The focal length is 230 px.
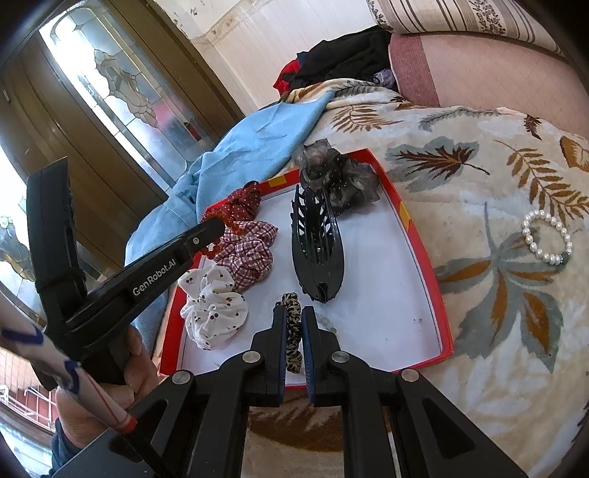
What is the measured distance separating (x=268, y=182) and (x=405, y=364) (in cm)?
28.0

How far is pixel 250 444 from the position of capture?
13.6 centimetres

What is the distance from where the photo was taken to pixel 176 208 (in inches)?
15.14

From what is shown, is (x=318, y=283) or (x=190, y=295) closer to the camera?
(x=318, y=283)

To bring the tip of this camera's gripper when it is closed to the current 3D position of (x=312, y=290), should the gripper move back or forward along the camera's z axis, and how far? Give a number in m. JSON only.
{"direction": "forward", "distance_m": 0.042}

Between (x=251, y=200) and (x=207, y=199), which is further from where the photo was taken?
(x=207, y=199)

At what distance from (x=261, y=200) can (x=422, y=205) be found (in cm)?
21.9

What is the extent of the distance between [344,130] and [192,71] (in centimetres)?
94.7

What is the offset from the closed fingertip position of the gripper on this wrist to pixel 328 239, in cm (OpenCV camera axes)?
(3.1, -4.9, 6.1)

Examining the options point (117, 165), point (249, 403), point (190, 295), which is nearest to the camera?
point (249, 403)

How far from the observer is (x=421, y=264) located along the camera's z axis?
0.515 feet

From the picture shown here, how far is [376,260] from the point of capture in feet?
0.626

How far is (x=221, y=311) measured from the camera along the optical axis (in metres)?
0.194

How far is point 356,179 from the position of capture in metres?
0.222

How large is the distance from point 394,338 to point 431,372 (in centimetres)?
4.0

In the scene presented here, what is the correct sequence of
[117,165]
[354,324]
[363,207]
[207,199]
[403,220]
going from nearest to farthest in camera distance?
[354,324], [403,220], [363,207], [207,199], [117,165]

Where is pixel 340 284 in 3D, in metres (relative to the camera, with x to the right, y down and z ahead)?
(0.038, 0.023, 0.169)

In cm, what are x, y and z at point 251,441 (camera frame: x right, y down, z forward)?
(-3.2, 15.4, 13.7)

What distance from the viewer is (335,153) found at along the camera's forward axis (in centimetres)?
25.2

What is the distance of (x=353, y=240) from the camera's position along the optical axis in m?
0.216

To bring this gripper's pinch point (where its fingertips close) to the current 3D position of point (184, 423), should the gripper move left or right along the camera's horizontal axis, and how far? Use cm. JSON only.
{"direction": "left", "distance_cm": 3.2}

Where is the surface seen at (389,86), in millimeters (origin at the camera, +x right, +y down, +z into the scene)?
(253, -431, 420)

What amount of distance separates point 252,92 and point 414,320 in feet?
4.144

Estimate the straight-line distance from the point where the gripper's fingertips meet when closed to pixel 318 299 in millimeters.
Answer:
44

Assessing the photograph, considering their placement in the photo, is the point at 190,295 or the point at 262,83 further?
the point at 262,83

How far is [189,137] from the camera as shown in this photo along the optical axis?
35.02 inches

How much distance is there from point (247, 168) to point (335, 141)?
17.9cm
